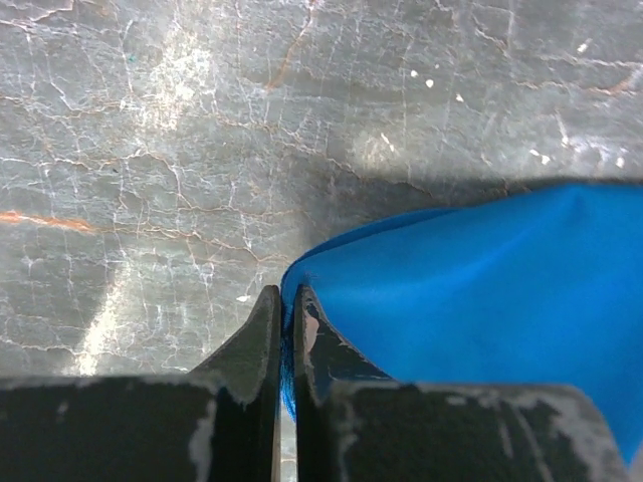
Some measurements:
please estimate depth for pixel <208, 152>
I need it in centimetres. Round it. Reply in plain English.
Pixel <208, 152> appears at a camera distance of 18 cm.
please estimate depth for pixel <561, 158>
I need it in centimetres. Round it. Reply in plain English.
Pixel <561, 158> appears at a camera distance of 19 cm.
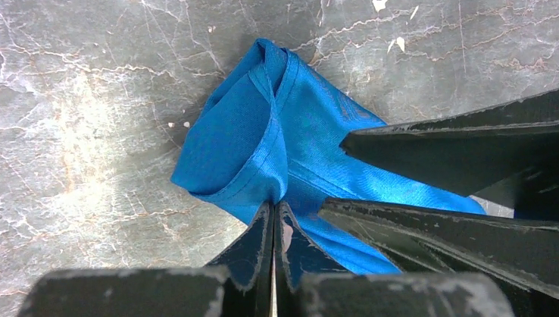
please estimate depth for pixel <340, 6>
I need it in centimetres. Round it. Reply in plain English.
Pixel <340, 6> appears at a camera distance of 17 cm.
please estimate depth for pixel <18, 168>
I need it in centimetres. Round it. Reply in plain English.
Pixel <18, 168> appears at a camera distance of 14 cm.
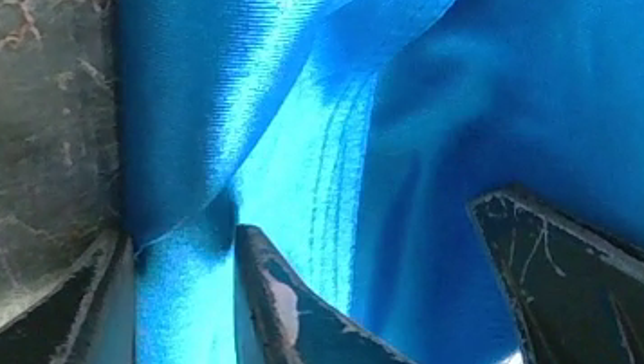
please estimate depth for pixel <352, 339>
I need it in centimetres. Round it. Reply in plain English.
Pixel <352, 339> appears at a camera distance of 9 cm.
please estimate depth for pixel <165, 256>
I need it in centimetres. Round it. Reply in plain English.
Pixel <165, 256> appears at a camera distance of 15 cm.
